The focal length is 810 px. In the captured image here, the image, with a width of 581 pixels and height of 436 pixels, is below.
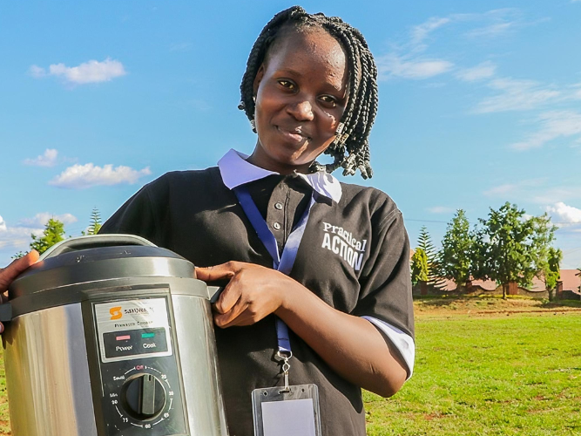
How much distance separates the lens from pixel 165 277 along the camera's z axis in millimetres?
1174

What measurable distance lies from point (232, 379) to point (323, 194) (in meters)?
0.41

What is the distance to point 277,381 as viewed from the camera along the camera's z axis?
57.1 inches

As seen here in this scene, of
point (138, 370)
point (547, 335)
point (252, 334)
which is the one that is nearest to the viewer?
point (138, 370)

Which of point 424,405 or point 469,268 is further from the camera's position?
point 469,268

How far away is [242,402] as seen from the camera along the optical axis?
1.45 metres

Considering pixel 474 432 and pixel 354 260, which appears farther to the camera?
pixel 474 432

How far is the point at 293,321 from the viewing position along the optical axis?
1366 mm

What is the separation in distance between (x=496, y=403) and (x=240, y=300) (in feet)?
27.6

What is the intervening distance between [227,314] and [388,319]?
0.43 meters

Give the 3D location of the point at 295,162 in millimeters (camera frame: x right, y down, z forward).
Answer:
(10, -110, 1613)

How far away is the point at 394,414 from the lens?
8.42 m

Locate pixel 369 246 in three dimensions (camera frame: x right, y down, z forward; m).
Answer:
(0.16, 0.06, 1.63)

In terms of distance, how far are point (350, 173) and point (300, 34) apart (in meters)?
0.35

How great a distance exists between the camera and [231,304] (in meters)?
1.24

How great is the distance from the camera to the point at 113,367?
1121mm

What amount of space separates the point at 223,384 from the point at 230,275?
0.92 feet

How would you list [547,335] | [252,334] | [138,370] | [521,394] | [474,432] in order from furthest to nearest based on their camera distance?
1. [547,335]
2. [521,394]
3. [474,432]
4. [252,334]
5. [138,370]

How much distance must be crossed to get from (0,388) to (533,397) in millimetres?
6683

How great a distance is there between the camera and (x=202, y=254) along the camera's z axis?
1504 mm

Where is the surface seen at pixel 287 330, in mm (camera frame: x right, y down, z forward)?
(-5, 198, 1441)

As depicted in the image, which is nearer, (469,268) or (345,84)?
(345,84)

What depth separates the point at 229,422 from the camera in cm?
147
